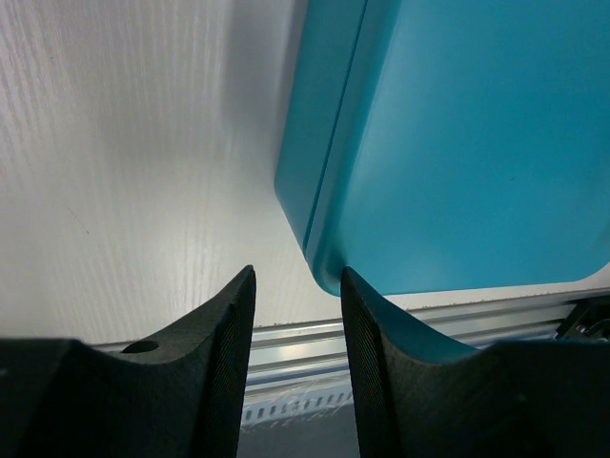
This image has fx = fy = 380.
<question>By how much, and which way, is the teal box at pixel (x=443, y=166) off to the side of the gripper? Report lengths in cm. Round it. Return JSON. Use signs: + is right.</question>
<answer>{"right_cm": 5}</answer>
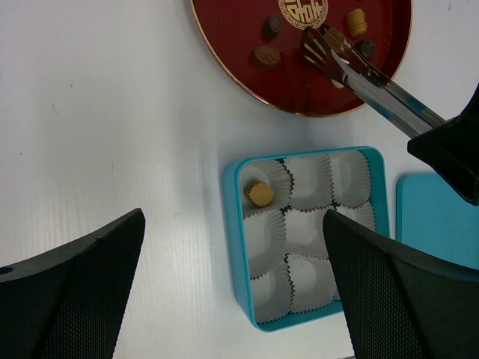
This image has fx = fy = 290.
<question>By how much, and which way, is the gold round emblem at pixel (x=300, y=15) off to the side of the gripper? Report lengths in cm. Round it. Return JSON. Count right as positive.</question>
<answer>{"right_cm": 8}</answer>
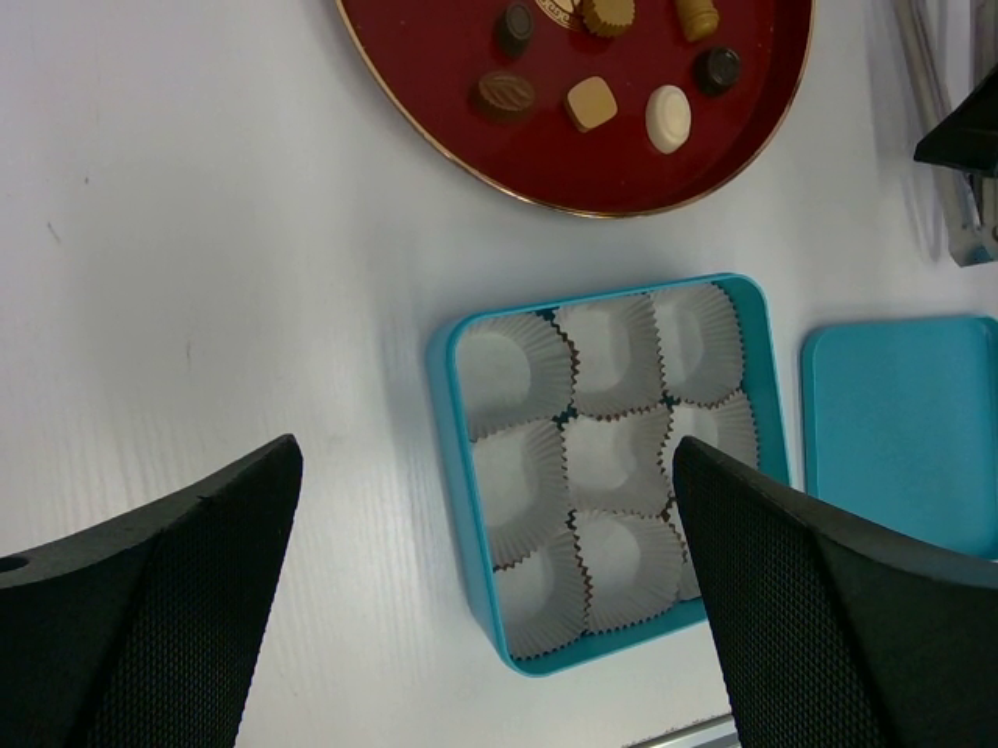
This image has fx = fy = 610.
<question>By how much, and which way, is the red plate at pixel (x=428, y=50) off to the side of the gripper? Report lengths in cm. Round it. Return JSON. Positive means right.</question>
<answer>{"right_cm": -3}</answer>
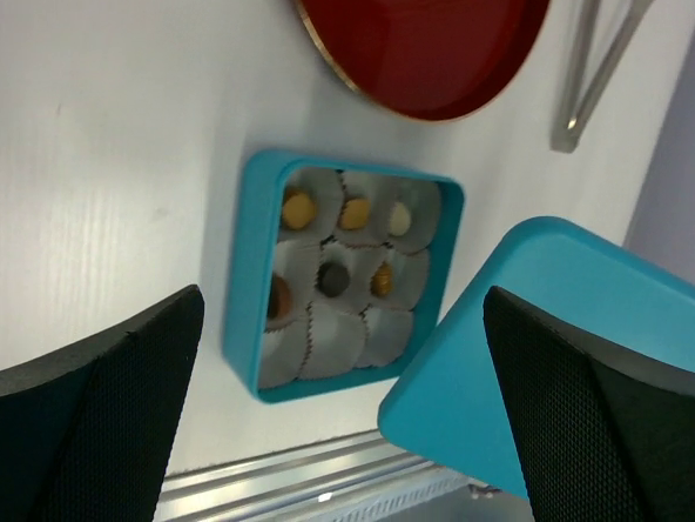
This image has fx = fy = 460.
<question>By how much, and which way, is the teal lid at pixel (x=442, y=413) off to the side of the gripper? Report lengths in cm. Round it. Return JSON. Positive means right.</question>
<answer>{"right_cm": 6}</answer>
